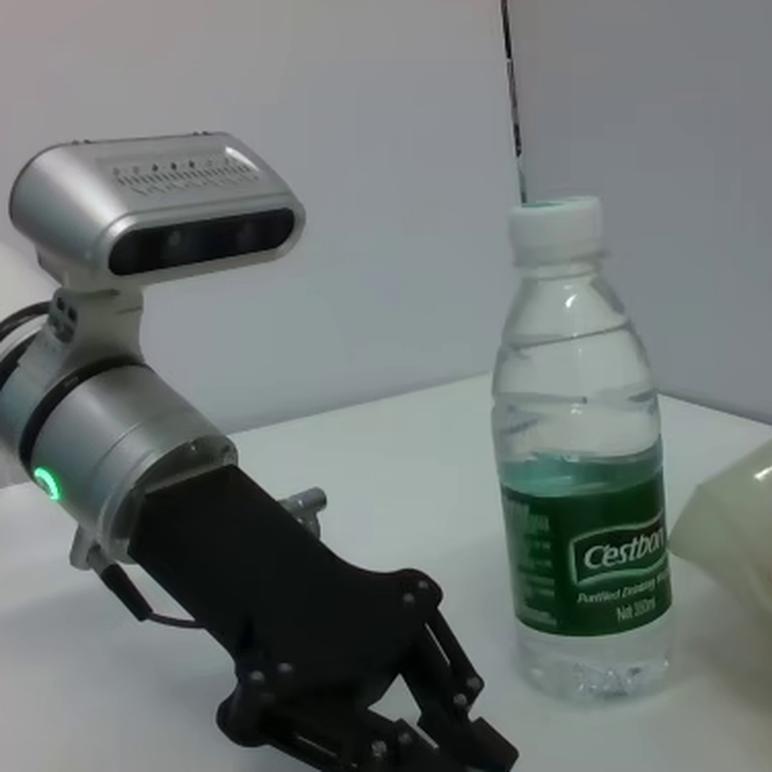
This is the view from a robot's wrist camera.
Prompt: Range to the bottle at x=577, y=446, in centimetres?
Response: 41.9 cm

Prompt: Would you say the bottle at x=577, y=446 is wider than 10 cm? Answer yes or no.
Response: No

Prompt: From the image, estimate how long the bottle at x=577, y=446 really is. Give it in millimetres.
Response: 175 mm

